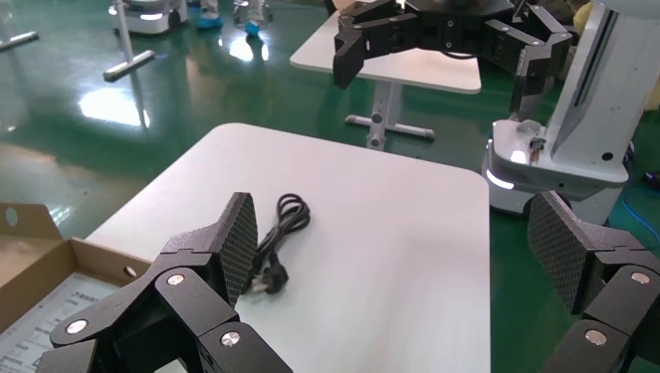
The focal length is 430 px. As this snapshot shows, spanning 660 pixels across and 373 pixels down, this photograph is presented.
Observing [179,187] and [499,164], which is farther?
[499,164]

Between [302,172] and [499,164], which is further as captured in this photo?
[499,164]

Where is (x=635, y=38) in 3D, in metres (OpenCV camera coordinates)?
(1.048, -0.510, 1.391)

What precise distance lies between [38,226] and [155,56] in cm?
296.2

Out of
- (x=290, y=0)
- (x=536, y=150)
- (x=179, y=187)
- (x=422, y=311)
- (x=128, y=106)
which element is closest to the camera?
(x=422, y=311)

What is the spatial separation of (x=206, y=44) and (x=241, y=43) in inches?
10.65

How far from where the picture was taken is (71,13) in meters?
3.914

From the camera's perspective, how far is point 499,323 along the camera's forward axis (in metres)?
1.535

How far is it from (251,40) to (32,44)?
1565 mm

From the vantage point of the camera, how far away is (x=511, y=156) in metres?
1.802

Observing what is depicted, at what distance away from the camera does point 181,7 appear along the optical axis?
11.949ft

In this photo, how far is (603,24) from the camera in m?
1.412

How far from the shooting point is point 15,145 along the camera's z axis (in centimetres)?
218.0

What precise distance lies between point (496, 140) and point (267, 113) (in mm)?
1308

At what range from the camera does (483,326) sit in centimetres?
54.9

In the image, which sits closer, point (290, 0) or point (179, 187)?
point (179, 187)

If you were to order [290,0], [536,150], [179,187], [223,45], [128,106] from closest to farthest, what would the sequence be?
[179,187] < [536,150] < [128,106] < [223,45] < [290,0]

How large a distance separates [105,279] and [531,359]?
1.357 m

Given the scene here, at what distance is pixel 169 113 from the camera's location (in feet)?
8.196

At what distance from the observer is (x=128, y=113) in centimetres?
249.0

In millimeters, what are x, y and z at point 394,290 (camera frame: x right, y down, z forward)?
(90, 144, 597)

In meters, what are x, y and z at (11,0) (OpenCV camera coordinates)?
(-2.871, -1.688, 4.073)

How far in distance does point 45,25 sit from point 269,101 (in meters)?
2.264
